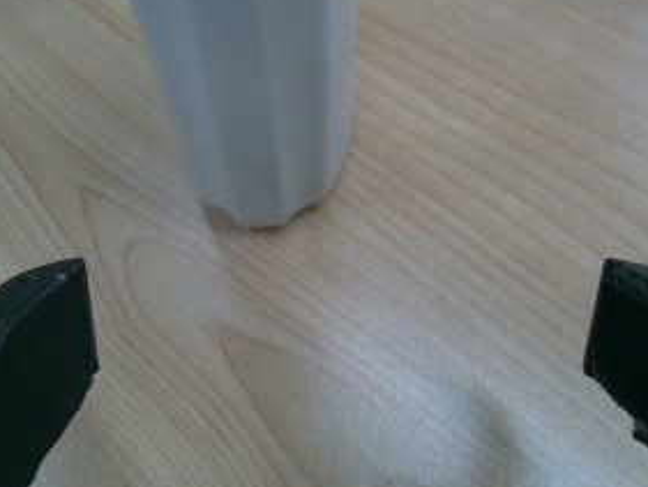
<question>From where this photo was taken, how far away is point 531,123, in mm?</question>
<answer>176</answer>
<question>Tell me how far into the scene point 443,287 sits, measured from the camera. Give it in mm.</question>
<answer>145</answer>
<question>Point 579,65: how much farther than point 356,317, in mm?</question>
<answer>51</answer>
<question>how far is it point 340,305 to point 176,365
Give it in mm.</question>
<answer>48</answer>
<question>Taking 70 mm as the threshold, is point 340,305 beyond it from the camera?</question>
<answer>yes</answer>
<question>Where along the depth axis is point 310,215, counting from the camera, in mm?</question>
<answer>158</answer>
